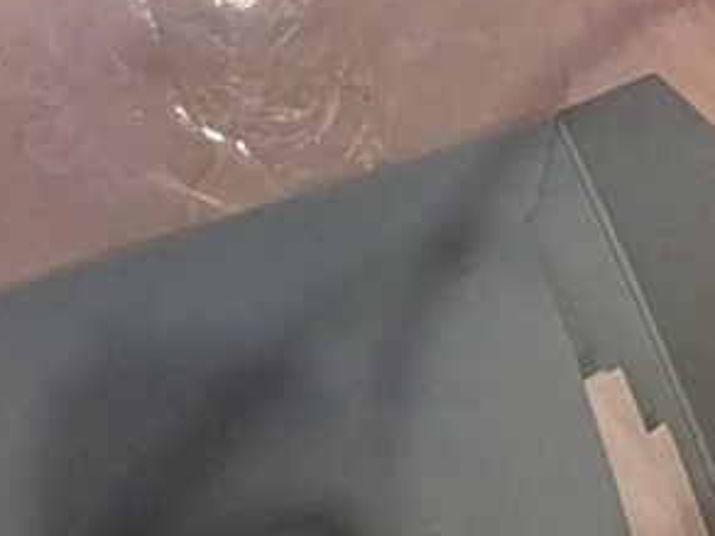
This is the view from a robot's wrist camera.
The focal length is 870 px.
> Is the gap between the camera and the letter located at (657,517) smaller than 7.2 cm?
no
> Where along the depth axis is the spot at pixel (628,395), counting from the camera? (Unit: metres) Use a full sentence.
From the viewpoint of this photo, the spot at pixel (628,395) is 0.126 m away.
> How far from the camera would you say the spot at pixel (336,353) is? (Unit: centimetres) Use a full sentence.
Looking through the camera, the spot at pixel (336,353) is about 11.3 cm away.
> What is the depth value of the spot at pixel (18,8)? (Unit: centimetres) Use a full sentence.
Seen from the camera, the spot at pixel (18,8) lies at a depth of 10.8 cm.
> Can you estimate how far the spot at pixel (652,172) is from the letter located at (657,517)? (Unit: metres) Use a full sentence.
Measured point to point, the letter located at (657,517) and the spot at pixel (652,172) are 0.057 m apart.
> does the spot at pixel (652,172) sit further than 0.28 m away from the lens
no
